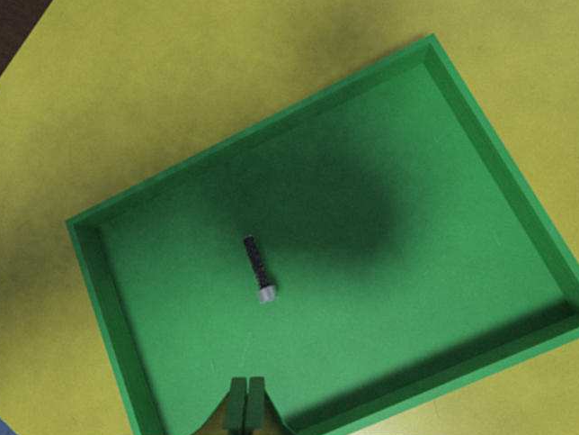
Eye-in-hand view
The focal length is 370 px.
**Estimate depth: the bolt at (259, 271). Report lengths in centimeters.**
roughly 23.0 centimeters

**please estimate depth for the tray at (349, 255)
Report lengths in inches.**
roughly 9.1 inches

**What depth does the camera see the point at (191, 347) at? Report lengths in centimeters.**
roughly 23.6 centimeters

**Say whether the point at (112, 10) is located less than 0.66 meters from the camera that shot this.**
yep

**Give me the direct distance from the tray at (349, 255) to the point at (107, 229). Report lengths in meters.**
roughly 0.170 meters

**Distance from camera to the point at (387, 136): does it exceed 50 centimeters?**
nope

